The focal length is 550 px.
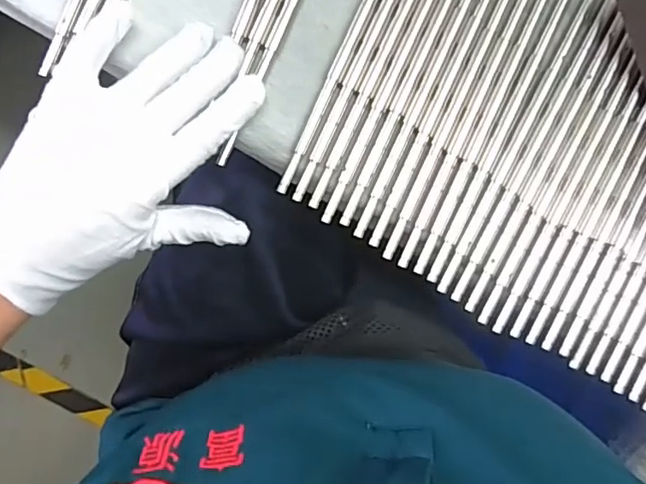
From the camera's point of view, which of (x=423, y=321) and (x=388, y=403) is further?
(x=423, y=321)

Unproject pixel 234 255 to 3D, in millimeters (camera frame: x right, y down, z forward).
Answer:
(-61, 7, 376)

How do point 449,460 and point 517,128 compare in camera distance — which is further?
point 517,128

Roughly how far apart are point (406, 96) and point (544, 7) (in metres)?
0.10

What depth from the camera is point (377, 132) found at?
12.06 inches

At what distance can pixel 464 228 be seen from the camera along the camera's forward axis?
318 mm

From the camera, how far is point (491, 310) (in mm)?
327

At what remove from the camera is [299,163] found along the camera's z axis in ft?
0.99

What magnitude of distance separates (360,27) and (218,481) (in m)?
0.23

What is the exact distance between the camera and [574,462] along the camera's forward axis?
24.6 centimetres

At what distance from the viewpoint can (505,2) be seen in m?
0.31

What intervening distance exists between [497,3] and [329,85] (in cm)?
11.0

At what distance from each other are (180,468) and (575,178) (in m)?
0.26

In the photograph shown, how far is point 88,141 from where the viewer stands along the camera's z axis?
0.859 ft

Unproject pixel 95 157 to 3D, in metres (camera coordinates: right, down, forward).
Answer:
(-0.113, -0.043, 0.262)

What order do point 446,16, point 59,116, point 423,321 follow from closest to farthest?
1. point 59,116
2. point 446,16
3. point 423,321

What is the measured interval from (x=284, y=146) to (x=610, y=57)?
0.649ft

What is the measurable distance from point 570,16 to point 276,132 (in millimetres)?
186

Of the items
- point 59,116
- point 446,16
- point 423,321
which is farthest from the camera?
point 423,321

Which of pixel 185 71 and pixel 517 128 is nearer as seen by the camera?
pixel 185 71

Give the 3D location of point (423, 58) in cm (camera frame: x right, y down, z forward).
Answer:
(5.6, -10.5, 30.5)

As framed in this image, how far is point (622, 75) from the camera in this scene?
1.067ft

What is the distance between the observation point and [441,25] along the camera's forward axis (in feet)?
1.00
